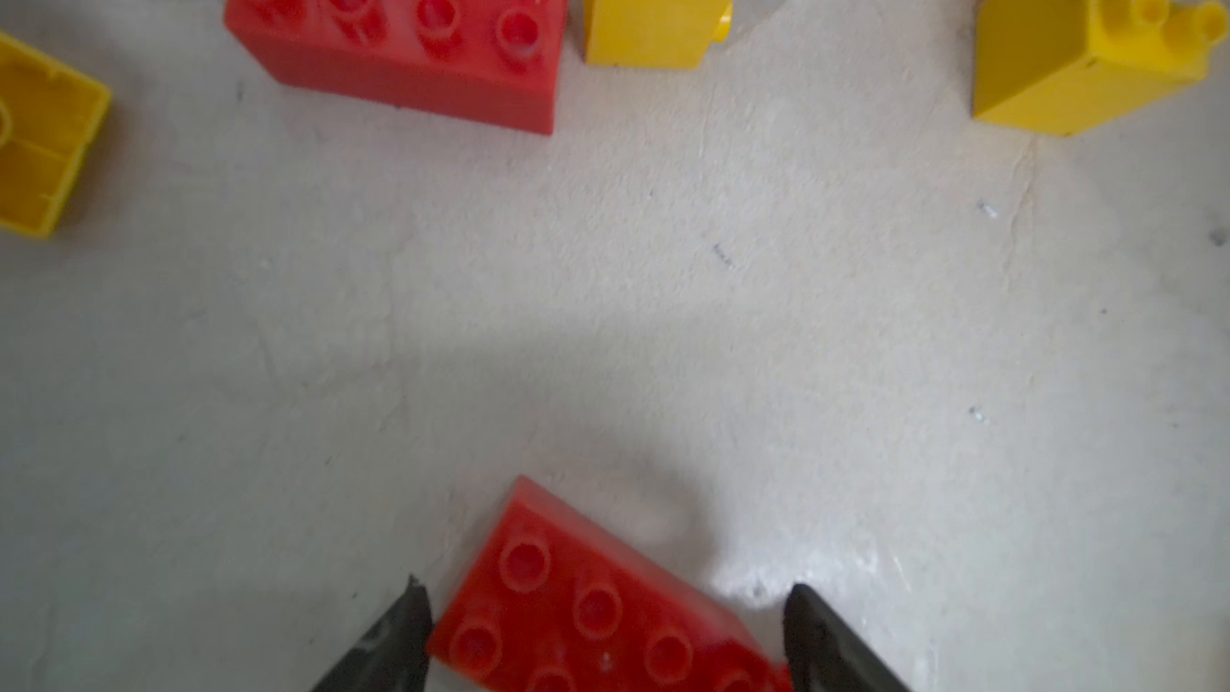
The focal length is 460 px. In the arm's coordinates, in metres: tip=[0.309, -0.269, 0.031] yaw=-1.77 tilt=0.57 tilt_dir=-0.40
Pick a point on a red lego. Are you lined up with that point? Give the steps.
Red lego: at (594, 649)
Where the gripper would land: (603, 607)
Gap right in the image ≈ -0.003 m
Gap up in the image ≈ -0.004 m
Image right, in the arm's axes = (cos(yaw), sin(yaw)) = (cos(-1.77), sin(-1.77)) = (-0.198, -0.980)
Image up, in the arm's axes = (-sin(yaw), cos(yaw)) = (0.980, -0.198)
Move = gap right · image right + gap up · image up = -0.003 · (-0.198, -0.980) + (-0.004) · (0.980, -0.198) = (-0.003, 0.004) m
Target = tip + move = (0.309, -0.269) + (-0.003, 0.004) = (0.306, -0.265) m
Length of the move = √((-0.003)² + 0.004²) = 0.005 m
Lined up (within 0.02 m)? 0.005 < 0.02, so yes
